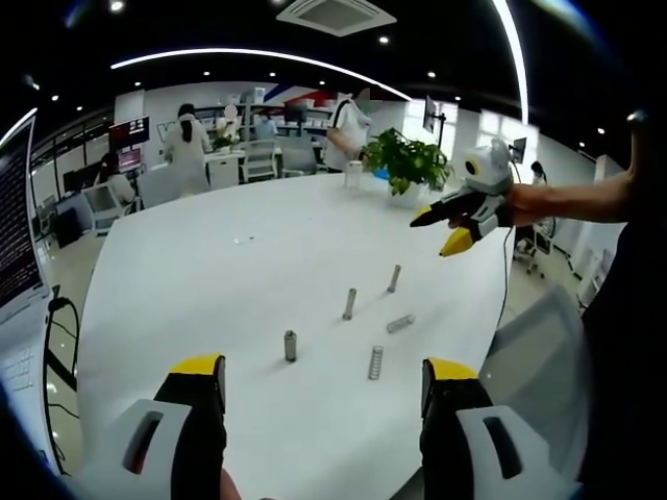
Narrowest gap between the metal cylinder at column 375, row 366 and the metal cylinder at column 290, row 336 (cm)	10
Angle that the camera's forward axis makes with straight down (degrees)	60
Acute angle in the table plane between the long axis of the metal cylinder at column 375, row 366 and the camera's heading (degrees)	10
